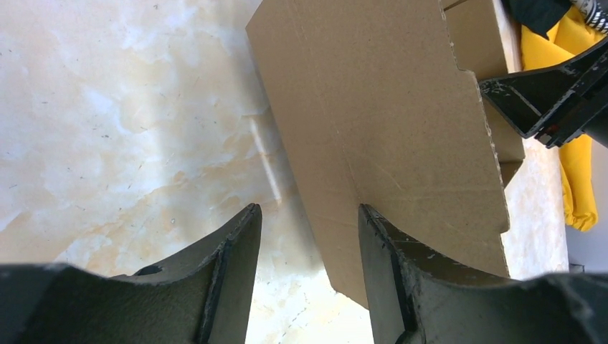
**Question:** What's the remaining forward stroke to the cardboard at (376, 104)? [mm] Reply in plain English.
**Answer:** The remaining forward travel before the fingers are even with the cardboard at (376, 104) is 27 mm.

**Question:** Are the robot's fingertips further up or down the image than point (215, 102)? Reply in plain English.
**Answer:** The robot's fingertips are further down in the image.

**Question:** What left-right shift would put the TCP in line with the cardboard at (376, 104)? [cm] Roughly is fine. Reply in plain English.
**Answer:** The left/right displacement of the cardboard at (376, 104) relative to the tool tip is 3 cm right.

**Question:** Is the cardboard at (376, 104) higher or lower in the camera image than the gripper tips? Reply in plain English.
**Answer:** In the camera image, the cardboard at (376, 104) appears higher than the gripper tips.

